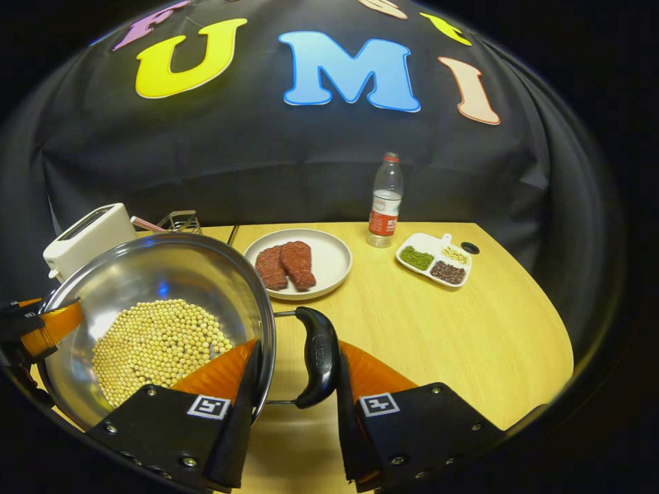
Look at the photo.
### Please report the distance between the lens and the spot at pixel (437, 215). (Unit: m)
About 0.588 m.

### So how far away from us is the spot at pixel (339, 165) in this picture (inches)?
About 19.3 in.

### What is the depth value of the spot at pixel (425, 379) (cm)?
About 22.1 cm.

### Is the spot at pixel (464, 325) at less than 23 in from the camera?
Yes.

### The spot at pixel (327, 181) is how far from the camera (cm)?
About 51.2 cm.

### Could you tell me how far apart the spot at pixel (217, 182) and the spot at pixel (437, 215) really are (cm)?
About 60.5 cm.

